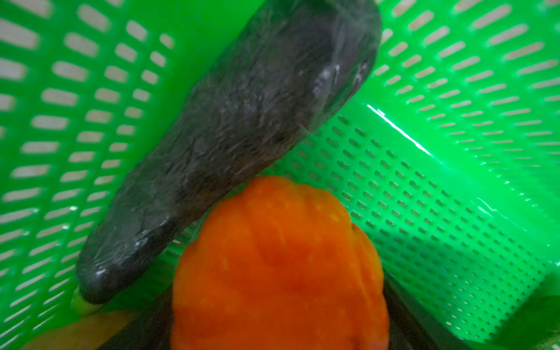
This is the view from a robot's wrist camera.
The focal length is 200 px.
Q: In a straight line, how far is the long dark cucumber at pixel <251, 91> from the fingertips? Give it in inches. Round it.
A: 3
